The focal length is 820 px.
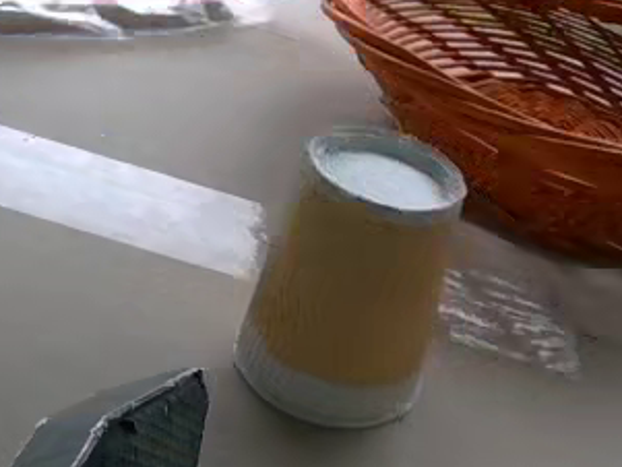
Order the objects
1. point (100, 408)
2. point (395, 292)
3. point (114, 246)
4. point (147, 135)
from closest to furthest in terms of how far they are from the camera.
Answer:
1. point (100, 408)
2. point (395, 292)
3. point (114, 246)
4. point (147, 135)

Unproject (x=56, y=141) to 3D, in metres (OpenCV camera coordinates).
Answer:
(-0.110, -0.039, 0.378)

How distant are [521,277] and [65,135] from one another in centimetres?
21.5

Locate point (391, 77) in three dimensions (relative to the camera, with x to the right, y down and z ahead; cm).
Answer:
(3.8, -7.1, 38.0)

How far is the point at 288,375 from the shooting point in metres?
0.26

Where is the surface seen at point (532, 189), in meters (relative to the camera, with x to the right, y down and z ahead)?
(0.105, -0.021, 0.376)

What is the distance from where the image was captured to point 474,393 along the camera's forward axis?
0.28 m

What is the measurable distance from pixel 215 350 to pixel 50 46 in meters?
0.25

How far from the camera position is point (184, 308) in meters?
0.30

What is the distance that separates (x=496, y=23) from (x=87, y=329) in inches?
14.23

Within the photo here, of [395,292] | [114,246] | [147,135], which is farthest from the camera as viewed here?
[147,135]

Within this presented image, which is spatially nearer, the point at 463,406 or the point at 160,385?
the point at 160,385

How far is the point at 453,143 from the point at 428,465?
0.565 ft

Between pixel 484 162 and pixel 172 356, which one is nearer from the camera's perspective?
pixel 172 356

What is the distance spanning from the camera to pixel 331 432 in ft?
0.84

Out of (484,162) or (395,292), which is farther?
(484,162)

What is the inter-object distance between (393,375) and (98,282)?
11.4cm

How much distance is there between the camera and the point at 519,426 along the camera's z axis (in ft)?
0.90

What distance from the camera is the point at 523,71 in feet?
1.73

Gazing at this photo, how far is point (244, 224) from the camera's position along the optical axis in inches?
13.76

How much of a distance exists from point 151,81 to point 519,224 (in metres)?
0.21

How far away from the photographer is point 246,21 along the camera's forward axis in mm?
552

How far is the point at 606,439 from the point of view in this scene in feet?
0.91
